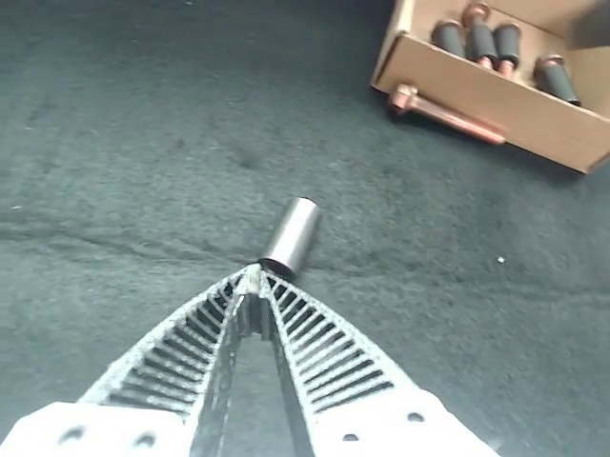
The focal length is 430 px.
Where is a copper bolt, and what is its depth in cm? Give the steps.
Position in the image: (405, 99)
Opposite edges: (390, 95), (487, 126)
Apparent size = √((487 - 390)² + (126 - 95)²) = 102 px
Physical size ≈ 6.4 cm
Depth = focal length × physical size / apparent size = 430 × 6.4 / 102 = 27.0 cm
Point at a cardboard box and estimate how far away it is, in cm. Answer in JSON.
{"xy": [568, 133], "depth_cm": 25.3}
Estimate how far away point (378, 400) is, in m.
0.08
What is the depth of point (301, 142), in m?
0.23
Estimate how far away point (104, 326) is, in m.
0.16
